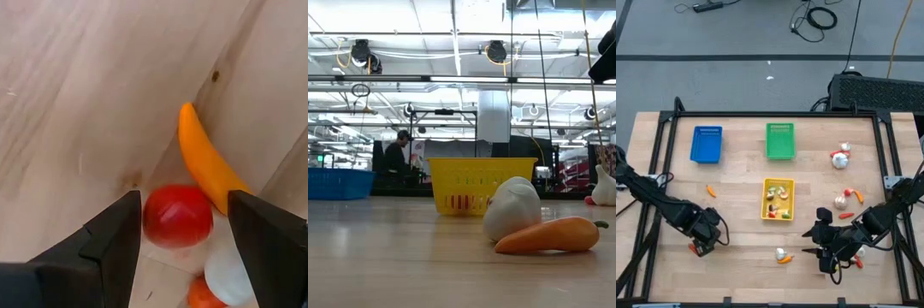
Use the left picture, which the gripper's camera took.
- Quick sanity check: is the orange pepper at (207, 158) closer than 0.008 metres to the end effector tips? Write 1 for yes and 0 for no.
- 0
